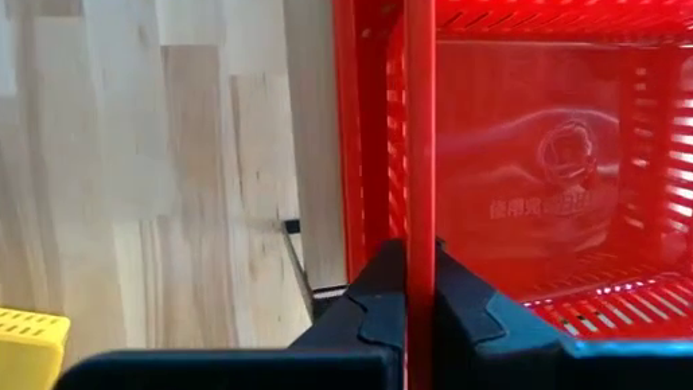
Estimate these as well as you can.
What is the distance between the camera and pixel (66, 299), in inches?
12.3 in, roughly.
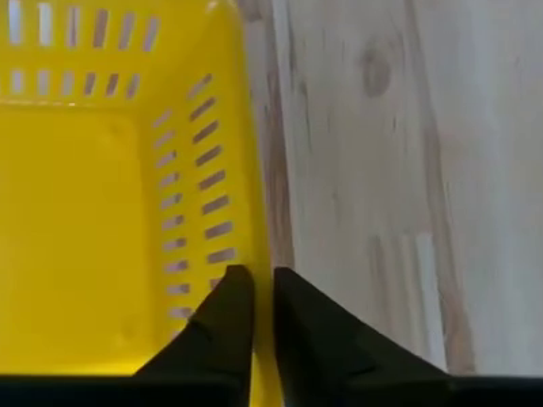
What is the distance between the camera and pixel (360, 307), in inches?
11.5 in, roughly.
